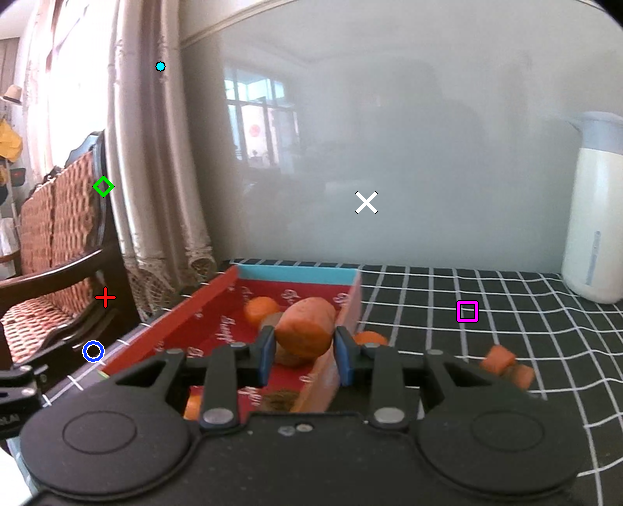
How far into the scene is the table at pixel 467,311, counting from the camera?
31.8 cm
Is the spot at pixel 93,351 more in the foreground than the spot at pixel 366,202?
No
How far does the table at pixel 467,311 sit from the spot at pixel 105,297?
80.4 cm
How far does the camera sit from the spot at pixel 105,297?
63.9 cm
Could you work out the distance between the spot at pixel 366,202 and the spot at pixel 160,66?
53.5 cm
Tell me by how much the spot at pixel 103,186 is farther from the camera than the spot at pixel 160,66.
13.1 cm
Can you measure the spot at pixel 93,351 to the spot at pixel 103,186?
42.6 cm
